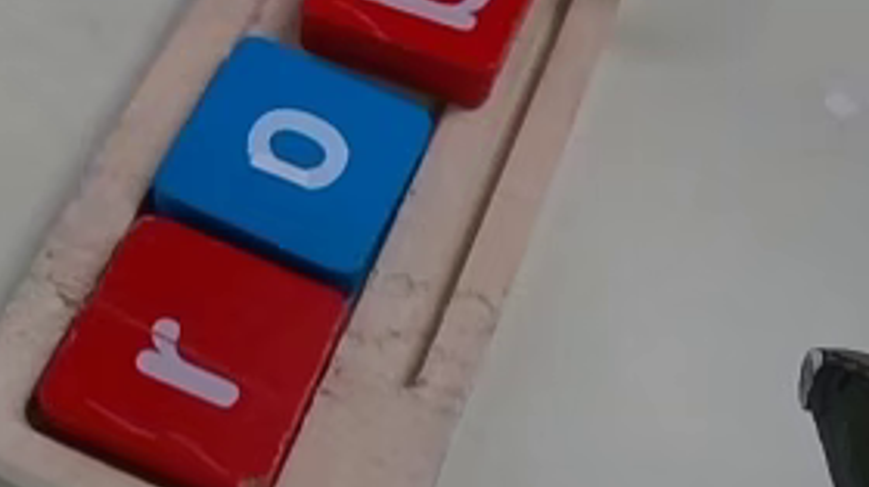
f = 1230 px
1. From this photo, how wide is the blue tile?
1.2 inches
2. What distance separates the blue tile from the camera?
6.6 inches
